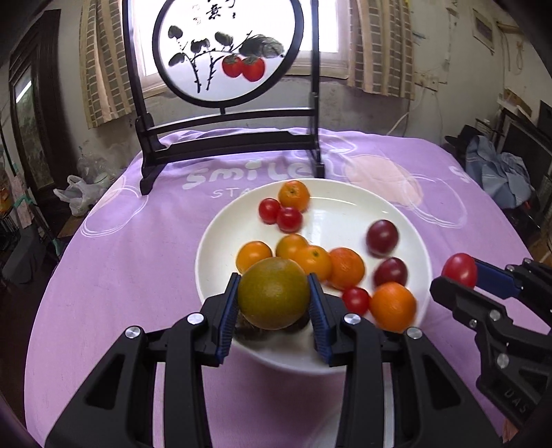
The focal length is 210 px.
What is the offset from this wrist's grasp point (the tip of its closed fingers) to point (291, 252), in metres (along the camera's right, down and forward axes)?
(0.018, -0.010, 0.076)

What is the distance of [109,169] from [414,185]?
142.1cm

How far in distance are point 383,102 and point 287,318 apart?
113.3 centimetres

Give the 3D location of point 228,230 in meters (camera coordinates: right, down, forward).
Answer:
(-0.055, 0.005, 0.256)

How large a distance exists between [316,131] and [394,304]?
0.328 metres

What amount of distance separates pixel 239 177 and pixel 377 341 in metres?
0.341

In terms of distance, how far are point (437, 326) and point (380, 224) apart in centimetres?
14.0

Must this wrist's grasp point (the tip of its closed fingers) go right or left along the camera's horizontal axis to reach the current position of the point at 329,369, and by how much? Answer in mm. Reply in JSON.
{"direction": "right", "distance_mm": 41}

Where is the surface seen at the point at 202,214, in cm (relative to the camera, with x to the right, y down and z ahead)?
(-10.2, -1.9, 29.7)

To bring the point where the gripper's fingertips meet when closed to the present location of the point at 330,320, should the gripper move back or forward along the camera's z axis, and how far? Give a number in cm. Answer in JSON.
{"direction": "back", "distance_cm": 5.2}

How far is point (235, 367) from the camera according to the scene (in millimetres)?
156

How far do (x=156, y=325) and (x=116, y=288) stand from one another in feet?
0.279

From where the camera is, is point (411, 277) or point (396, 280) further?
point (411, 277)

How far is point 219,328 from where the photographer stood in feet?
0.246

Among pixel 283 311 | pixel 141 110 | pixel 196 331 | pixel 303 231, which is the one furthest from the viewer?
pixel 141 110

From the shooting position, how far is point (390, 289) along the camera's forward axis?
14.8 cm

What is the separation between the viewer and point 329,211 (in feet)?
0.947

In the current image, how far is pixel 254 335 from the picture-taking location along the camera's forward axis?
0.483 feet

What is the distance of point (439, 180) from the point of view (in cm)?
34.1

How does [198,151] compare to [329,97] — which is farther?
[329,97]

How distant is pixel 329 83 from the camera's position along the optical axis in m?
0.797

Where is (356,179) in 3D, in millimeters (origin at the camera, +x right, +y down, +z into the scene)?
(150, -84, 352)

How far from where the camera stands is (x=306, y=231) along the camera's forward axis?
0.878ft

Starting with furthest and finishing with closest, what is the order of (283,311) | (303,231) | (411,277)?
1. (303,231)
2. (411,277)
3. (283,311)

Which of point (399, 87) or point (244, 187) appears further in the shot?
point (399, 87)

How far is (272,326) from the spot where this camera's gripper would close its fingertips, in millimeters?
36

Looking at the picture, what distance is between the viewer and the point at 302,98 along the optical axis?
858mm
